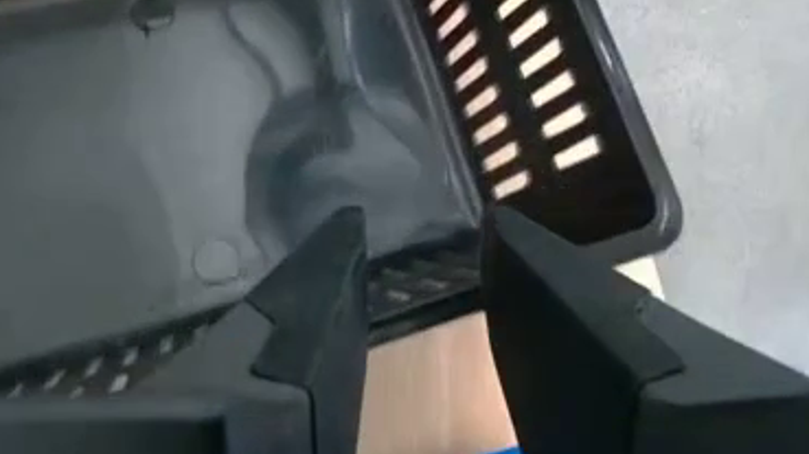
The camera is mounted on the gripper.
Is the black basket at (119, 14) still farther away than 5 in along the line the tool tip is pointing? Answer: yes
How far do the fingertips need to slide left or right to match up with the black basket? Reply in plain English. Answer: 4.9 in to the left, approximately.
